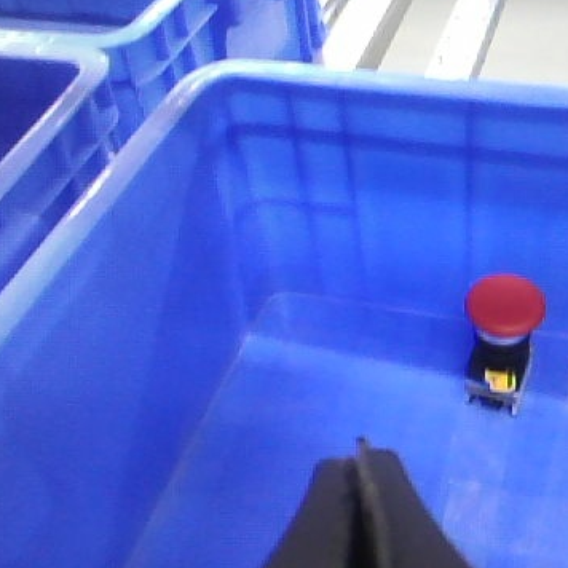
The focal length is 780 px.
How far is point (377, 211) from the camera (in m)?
0.414
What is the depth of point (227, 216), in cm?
42.1
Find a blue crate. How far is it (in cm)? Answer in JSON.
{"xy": [243, 305], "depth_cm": 45.9}
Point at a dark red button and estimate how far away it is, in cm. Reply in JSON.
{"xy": [504, 305], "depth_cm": 36.7}
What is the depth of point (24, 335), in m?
0.285
